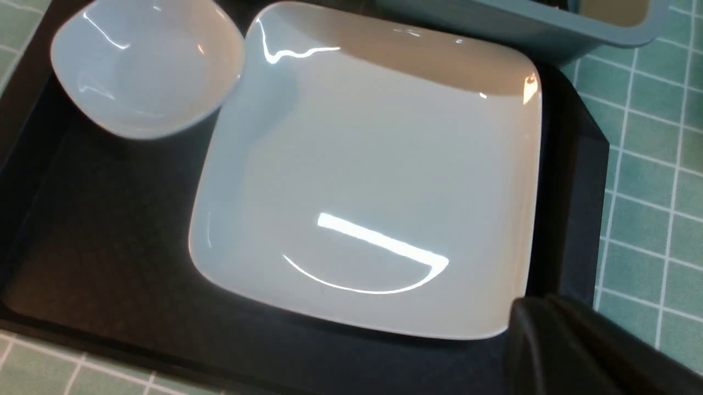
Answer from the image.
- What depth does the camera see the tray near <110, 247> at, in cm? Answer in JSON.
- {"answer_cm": 35.1}
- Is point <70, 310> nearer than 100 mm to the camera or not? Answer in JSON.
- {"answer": false}
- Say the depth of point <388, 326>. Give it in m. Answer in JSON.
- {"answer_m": 0.334}
